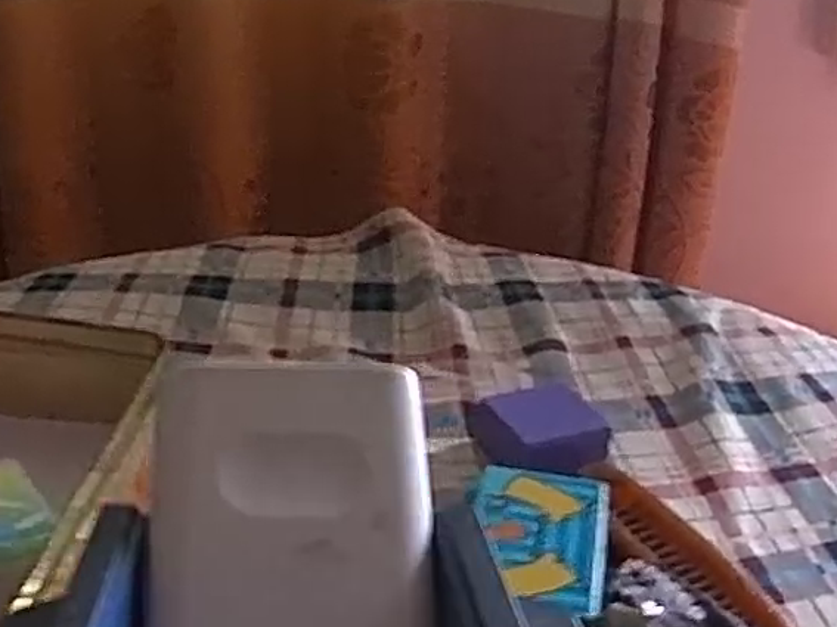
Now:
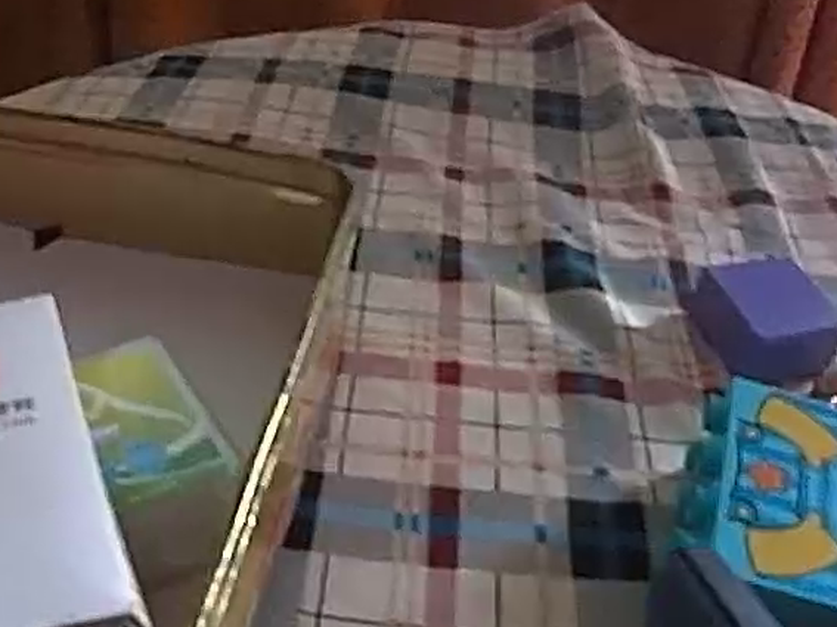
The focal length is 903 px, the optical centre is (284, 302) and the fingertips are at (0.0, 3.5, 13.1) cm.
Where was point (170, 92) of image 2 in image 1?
[43, 302]
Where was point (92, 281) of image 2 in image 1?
out of view
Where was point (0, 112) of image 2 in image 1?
out of view
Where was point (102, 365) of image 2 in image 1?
out of view
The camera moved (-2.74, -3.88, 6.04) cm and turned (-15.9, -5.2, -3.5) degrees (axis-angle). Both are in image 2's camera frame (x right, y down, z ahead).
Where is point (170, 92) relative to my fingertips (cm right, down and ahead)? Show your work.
Same point in image 1: (43, 302)
Lens distortion: too large to triangulate
Depth by eye: about 36.4 cm
Right of the camera: about -4.7 cm
Down from the camera: about -8.7 cm
Offset = (right, down, depth) - fingertips = (-4.7, -8.7, 36.4) - (0.0, 3.5, 13.1) = (-4.7, -12.2, 23.3) cm
If I closed now, would that point be between the fingertips? no
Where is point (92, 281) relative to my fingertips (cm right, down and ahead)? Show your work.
Same point in image 1: out of view, so can't triangulate
Depth by eye: about 26.0 cm
Right of the camera = (x - centre x) * depth / focal length = (92 - 284) * 26.0 / 903 = -5.5 cm
Down from the camera = (y - centre y) * depth / focal length = (281 - 302) * 26.0 / 903 = -0.6 cm
Offset = (right, down, depth) - fingertips = (-5.5, -0.6, 26.0) - (0.0, 3.5, 13.1) = (-5.5, -4.1, 12.9) cm
If I closed now, would that point be between the fingertips? no
